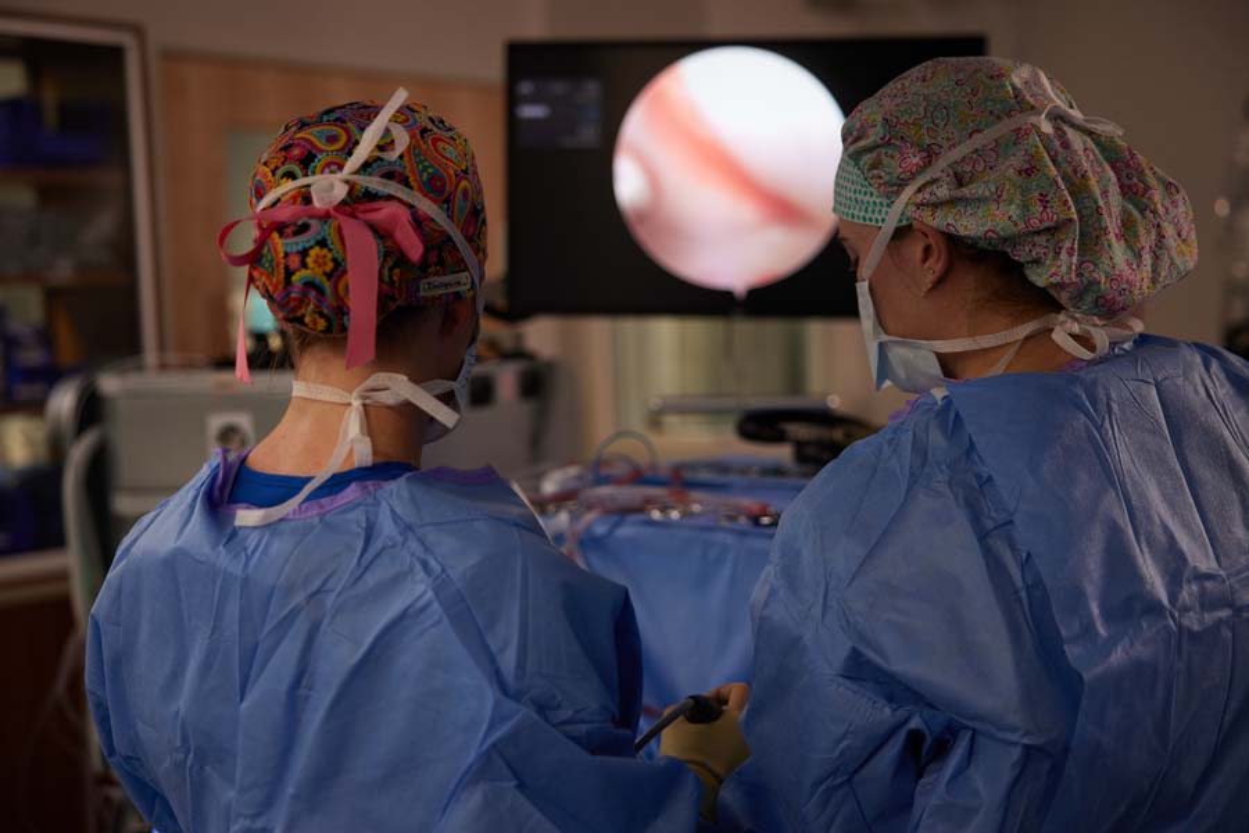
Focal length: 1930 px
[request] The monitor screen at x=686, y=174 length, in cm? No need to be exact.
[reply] Roughly 66 cm
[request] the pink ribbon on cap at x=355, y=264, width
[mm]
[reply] Roughly 149 mm
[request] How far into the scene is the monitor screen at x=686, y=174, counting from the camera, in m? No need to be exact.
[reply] Roughly 2.61 m
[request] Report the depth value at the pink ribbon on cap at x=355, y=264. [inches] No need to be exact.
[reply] Roughly 57 in
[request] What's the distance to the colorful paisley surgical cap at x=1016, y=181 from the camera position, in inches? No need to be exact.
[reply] Roughly 60 in
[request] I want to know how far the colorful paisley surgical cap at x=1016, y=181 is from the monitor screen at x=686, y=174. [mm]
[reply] Roughly 1122 mm
